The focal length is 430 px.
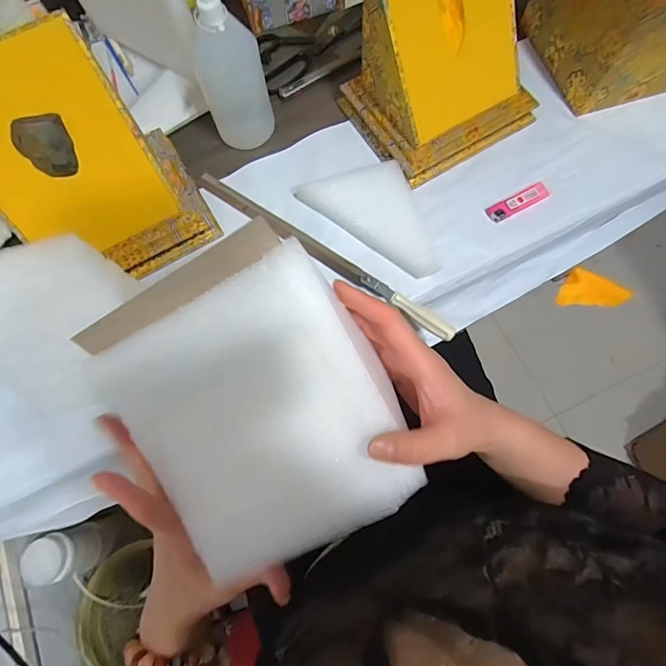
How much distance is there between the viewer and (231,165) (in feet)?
1.822

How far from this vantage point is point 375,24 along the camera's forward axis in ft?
1.420

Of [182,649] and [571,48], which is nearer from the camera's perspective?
[182,649]

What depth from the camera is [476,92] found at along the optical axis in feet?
1.601

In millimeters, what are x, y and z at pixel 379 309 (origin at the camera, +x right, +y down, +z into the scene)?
(32, -17, 296)

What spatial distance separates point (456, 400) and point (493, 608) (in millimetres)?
121

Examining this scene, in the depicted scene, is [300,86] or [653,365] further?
[653,365]

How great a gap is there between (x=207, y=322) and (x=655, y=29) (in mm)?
553

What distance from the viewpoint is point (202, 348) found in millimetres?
278

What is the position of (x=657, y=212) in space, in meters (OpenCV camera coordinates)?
(0.439, -0.163, 0.576)

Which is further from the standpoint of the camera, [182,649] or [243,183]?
[243,183]

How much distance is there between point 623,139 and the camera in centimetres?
53.8

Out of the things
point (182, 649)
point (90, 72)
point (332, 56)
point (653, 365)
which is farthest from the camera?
point (653, 365)

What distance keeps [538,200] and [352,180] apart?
0.229 m

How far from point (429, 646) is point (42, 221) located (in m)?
0.492

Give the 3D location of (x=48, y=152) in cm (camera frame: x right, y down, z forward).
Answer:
(-26.9, -17.1, 39.5)

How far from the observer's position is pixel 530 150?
0.536m

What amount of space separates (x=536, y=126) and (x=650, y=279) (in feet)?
3.045

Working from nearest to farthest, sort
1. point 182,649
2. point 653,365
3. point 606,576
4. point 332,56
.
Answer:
point 606,576, point 182,649, point 332,56, point 653,365

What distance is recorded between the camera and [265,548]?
0.298 m

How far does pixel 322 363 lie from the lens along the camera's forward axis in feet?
0.912

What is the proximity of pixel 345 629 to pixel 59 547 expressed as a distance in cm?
68.3

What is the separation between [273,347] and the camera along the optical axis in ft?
0.909
